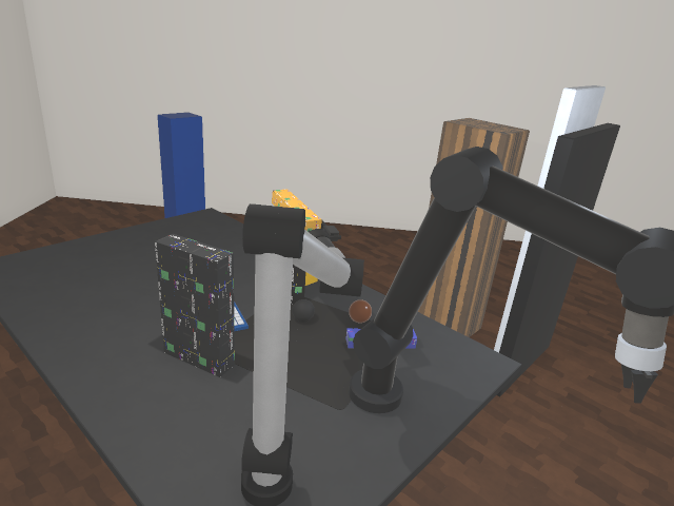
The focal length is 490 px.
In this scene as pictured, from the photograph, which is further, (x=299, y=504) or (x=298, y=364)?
(x=298, y=364)

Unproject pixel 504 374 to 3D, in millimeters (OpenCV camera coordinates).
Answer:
(450, 326, 1308)

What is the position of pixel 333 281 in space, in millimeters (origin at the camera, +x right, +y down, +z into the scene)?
(-7, 53, 899)

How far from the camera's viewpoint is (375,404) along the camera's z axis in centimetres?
112.0

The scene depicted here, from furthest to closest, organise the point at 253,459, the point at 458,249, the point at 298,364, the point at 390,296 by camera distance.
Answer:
the point at 458,249 → the point at 298,364 → the point at 390,296 → the point at 253,459

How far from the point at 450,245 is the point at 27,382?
2.053 m

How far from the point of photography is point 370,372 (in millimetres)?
1126

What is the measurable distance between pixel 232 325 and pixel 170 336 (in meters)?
0.177

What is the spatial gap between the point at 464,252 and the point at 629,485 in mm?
1176

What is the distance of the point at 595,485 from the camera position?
187.8 cm

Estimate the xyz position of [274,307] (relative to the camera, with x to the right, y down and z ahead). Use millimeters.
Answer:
(-95, 82, 743)

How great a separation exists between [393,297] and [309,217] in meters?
0.286

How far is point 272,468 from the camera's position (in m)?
0.865

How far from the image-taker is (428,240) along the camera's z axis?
3.058ft

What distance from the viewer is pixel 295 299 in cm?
153.5

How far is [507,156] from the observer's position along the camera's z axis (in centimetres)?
224.2

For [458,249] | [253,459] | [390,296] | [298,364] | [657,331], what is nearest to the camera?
[657,331]

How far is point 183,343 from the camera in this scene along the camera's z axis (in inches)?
48.11

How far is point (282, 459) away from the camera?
2.828ft

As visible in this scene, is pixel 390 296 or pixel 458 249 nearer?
pixel 390 296

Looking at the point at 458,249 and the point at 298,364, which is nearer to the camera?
the point at 298,364

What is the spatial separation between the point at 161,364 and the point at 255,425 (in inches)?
19.24

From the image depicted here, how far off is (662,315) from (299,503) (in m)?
0.701
